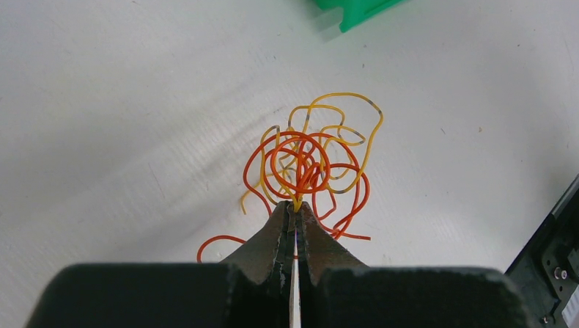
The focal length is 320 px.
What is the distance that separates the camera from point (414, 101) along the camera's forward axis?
0.916 feet

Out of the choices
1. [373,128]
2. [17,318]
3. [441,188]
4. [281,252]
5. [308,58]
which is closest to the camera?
[281,252]

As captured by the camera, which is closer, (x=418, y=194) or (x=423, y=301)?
(x=423, y=301)

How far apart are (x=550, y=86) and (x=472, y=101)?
14.0 cm

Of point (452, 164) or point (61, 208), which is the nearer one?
point (61, 208)

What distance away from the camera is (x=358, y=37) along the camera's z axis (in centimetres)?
25.8

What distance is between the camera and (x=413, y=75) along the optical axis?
0.919 feet

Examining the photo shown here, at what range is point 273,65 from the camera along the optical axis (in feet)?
0.75

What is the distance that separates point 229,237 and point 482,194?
25.4cm

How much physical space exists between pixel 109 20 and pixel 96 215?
0.11m

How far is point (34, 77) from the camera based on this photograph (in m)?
0.18

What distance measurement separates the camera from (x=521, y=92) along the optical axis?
33.9 cm

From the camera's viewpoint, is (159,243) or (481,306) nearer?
(481,306)

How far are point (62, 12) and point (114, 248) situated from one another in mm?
137

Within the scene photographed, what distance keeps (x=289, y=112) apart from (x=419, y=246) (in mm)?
166

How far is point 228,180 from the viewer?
215mm

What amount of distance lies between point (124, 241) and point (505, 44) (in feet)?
1.30

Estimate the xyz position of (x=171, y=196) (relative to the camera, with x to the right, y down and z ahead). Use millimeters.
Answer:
(-73, 20, 201)

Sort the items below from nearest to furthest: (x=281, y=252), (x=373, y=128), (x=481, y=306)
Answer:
(x=481, y=306) → (x=281, y=252) → (x=373, y=128)

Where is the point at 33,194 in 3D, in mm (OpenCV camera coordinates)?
(-138, 16, 174)

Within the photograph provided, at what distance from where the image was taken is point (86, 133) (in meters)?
0.18

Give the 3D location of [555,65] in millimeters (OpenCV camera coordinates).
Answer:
(317, -117, 366)

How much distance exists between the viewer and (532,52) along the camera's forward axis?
349 millimetres
